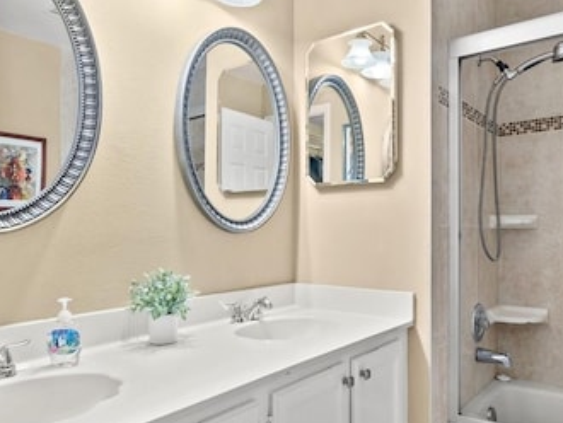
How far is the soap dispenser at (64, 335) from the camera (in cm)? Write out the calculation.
Endpoints: (64, 297), (64, 365)
Real size ≈ 18.7 cm
Size in the image = 365 − 297 = 68 px
Focal length ≈ 470 px
Distance from the camera = focal length × real size / size in the image = 470 × 18.7 / 68 = 129.2 cm
